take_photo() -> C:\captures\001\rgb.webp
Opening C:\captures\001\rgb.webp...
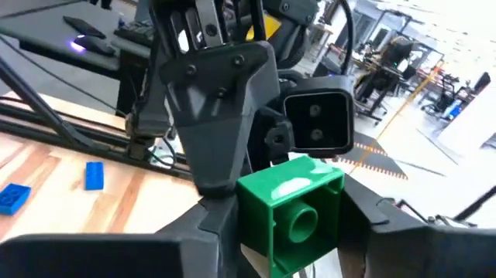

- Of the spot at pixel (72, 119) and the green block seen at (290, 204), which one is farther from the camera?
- the spot at pixel (72, 119)
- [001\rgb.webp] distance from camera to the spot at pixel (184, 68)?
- about 12.3 cm
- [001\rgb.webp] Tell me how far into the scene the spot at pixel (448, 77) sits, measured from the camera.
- about 493.8 cm
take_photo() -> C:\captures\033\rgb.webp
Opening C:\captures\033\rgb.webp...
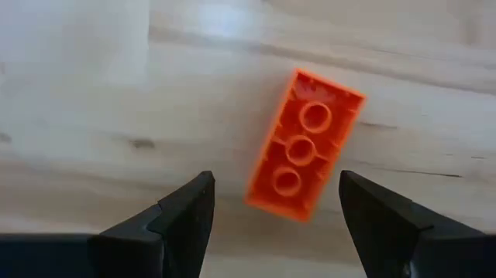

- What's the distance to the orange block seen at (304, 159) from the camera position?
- about 11.3 cm
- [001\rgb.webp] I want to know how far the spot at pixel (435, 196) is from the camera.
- about 331.8 cm
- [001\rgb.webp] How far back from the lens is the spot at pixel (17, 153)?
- about 51.4 cm
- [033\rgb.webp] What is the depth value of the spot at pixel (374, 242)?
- about 7.8 cm
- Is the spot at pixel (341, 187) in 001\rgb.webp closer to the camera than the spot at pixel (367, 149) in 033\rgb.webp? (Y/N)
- Y
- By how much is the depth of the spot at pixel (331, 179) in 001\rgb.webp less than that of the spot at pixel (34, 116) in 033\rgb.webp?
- 4.8 cm
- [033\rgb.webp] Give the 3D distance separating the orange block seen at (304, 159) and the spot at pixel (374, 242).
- about 4.5 cm
